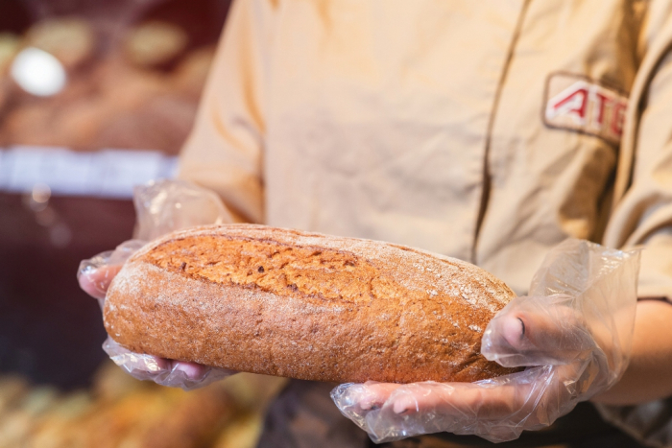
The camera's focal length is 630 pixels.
Q: open gripper how much for the crusty bread loaf at pixel (305, 305)?
A: Close to 4 inches.
Q: camera to the crusty bread loaf at pixel (305, 305) distance pls
A: Estimated at 16 inches.
Q: Distance of the wrinkled plastic glove at pixel (530, 338) from the lens?
A: I'd estimate 14 inches.
